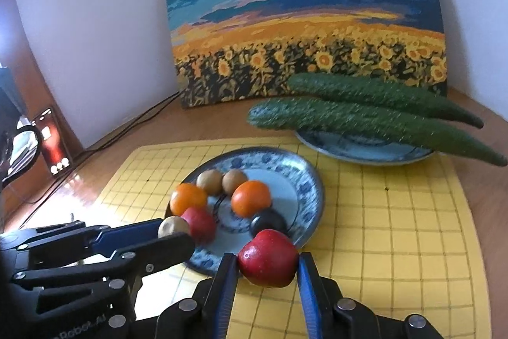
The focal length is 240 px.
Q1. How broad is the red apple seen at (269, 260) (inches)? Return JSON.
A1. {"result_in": 1.1}

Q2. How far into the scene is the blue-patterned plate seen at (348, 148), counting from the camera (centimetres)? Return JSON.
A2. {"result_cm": 24.0}

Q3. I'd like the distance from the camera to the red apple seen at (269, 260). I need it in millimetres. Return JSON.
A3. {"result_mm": 111}

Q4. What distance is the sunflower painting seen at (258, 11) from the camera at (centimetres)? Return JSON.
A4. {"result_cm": 30.9}

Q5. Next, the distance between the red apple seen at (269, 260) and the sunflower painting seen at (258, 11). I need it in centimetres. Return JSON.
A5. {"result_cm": 39.3}

